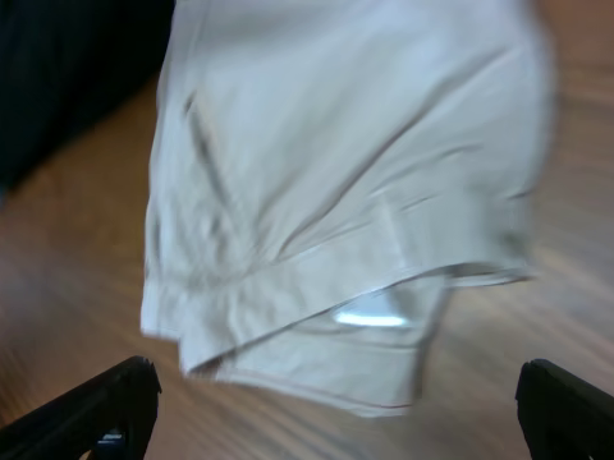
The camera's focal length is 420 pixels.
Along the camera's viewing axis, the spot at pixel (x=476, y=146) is 22.5 centimetres out.
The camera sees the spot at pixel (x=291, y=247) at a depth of 26.4 centimetres.
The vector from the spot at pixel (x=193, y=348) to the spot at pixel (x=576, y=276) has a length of 22.8 centimetres.
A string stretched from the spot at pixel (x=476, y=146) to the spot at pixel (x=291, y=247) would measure 12.6 centimetres.
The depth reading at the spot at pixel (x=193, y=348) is 25.8 centimetres.
